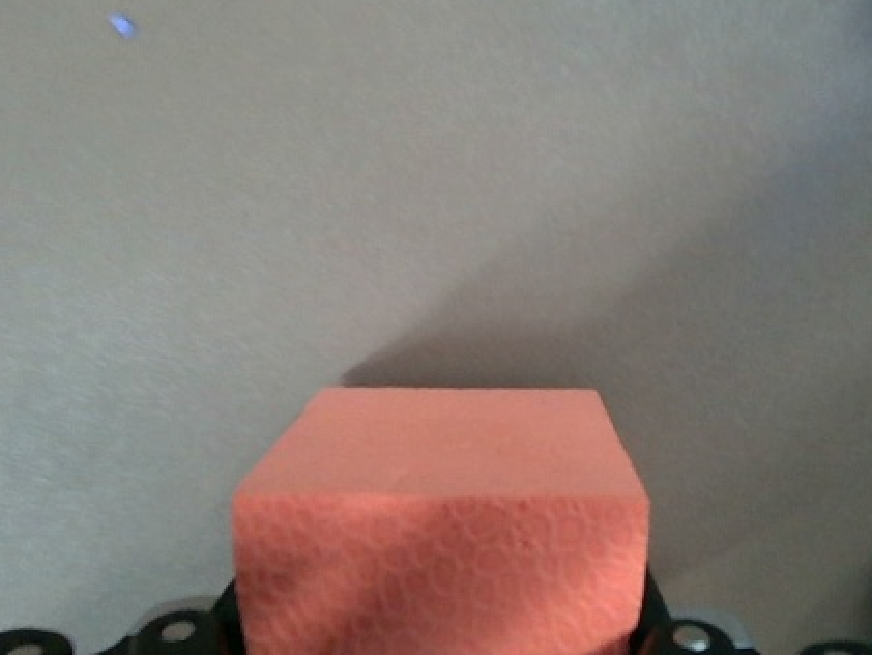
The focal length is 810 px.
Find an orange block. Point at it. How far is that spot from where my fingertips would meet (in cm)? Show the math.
Where the fingertips would meet: at (453, 584), depth ≈ 16.4 cm
Orange block: at (440, 542), depth ≈ 11.4 cm
Forward = object depth - fingertip depth = 11.4 - 16.4 = -5.0 cm
Right of the fingertips ≈ 0.1 cm
Down from the fingertips ≈ -2.5 cm
Straight-line distance = sqrt(forward^2 + right^2 + down^2) = sqrt((-5.0)^2 + 0.1^2 + (-2.5)^2) = 5.6 cm
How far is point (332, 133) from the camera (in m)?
0.17
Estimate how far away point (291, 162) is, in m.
0.17
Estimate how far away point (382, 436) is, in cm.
13.9
